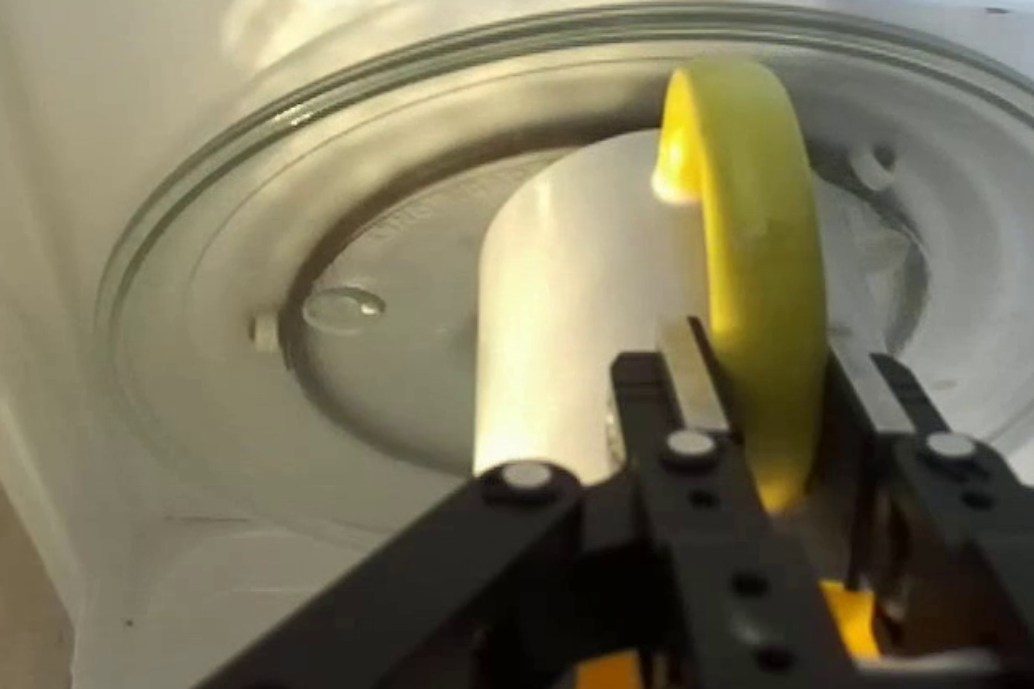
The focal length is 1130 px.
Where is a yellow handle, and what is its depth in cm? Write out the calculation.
Pixel: (734, 166)
Endpoints: (696, 65), (817, 429)
Apparent size = √((817 − 696)² + (429 − 65)²) = 384 px
Physical size ≈ 6.0 cm
Depth = focal length × physical size / apparent size = 1130 × 6.0 / 384 = 17.7 cm
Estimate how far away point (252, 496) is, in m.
0.367
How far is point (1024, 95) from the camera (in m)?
0.232
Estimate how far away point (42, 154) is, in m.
0.235
